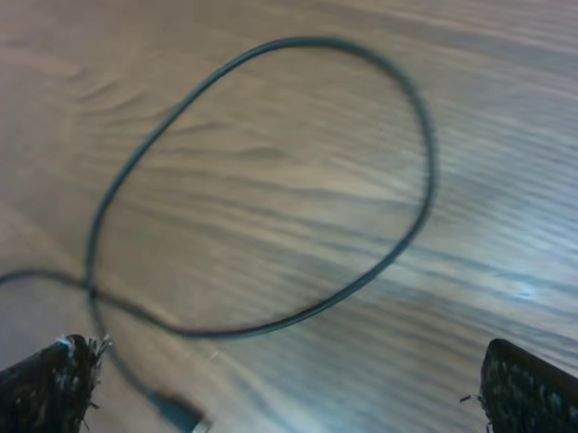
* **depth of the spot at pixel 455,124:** 19.5 cm
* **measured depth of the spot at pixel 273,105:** 23.2 cm
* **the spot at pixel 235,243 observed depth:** 23.0 cm
